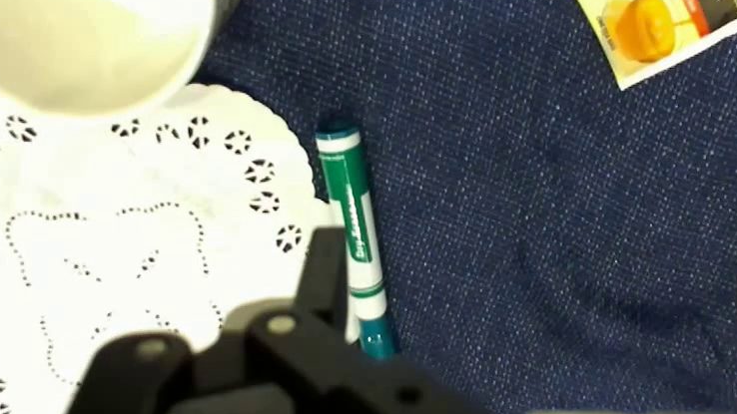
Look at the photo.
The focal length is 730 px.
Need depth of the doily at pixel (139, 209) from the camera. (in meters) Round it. 0.35
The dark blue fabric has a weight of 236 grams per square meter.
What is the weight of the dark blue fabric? 236 grams per square meter
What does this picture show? A black gripper reaches in over a green and white marker lying on dark blue fabric, beside a white lacy doily, a white round container and a yellow packet.
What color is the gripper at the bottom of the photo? Black
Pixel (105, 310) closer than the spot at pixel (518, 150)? no
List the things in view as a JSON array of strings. ["green and white marker", "white lacy doily", "white round container", "yellow packet with an orange picture", "dark blue fabric", "black gripper"]
